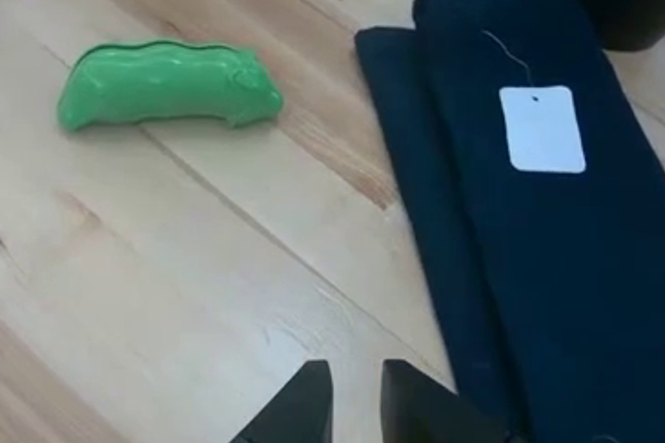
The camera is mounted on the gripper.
With respect to the gripper's fingertips, which is closer: the lumpy green toy pea pod or the white label?
=> The lumpy green toy pea pod.
The lumpy green toy pea pod: which way does the dark blue cloth at (609, 356) have to move to get there, right or left?
=> Left.
After the gripper moves 81 millimeters in its pointing direction, are the fingertips short of the point level with the dark blue cloth at (609, 356)? Reply YES or NO.
=> YES.
The lumpy green toy pea pod remains still. In the picture, must the dark blue cloth at (609, 356) travel down or up to get to it?
=> Up.
